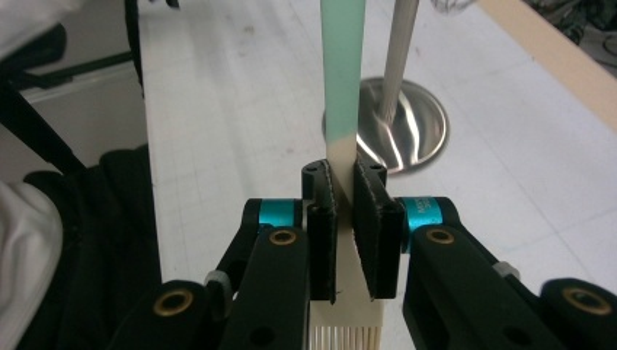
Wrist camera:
The estimated depth of the point at (101,201) from the camera is 19.1 in.
Of the two, the brush at pixel (342,66) and the point at (152,139), the one nearest the camera is the brush at pixel (342,66).
From the camera's viewpoint, the closer of the point at (441,222) and the point at (316,95) is the point at (441,222).
The point at (264,264) has a depth from the camera of 2.4 in.
Taking depth into account, the point at (400,204) and the brush at pixel (342,66) are 1.7 in apart.
